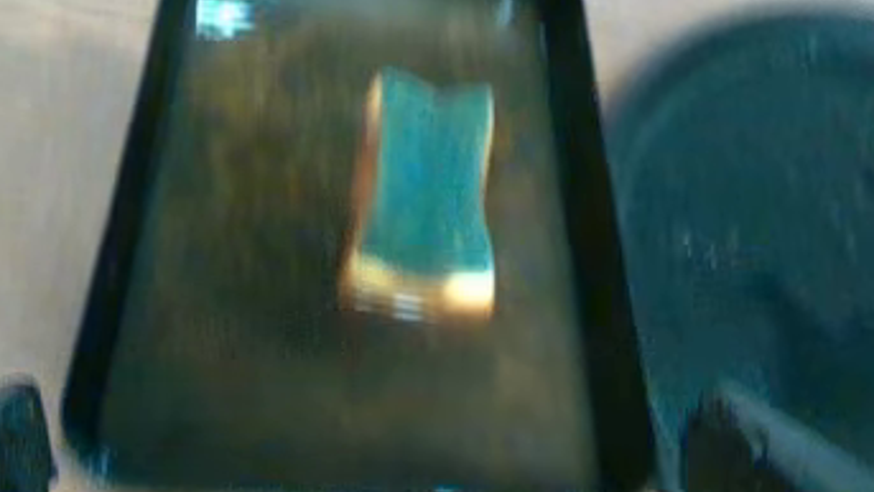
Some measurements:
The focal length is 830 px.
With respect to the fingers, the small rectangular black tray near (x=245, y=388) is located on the left.
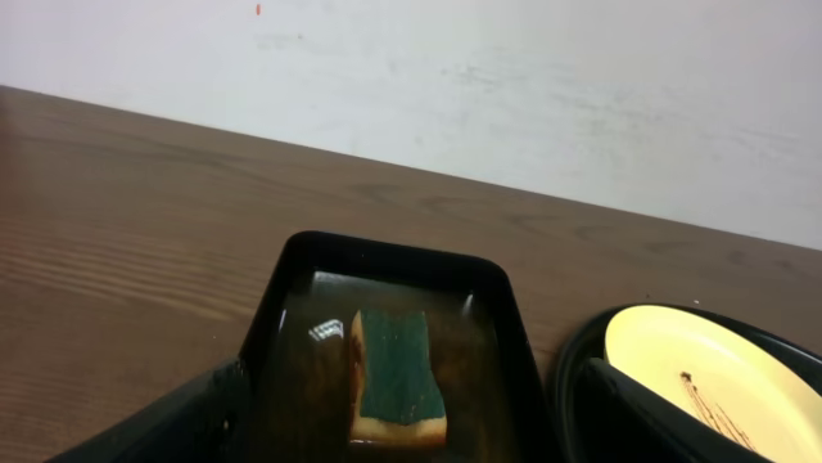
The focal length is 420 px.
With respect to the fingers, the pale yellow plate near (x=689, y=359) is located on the right.
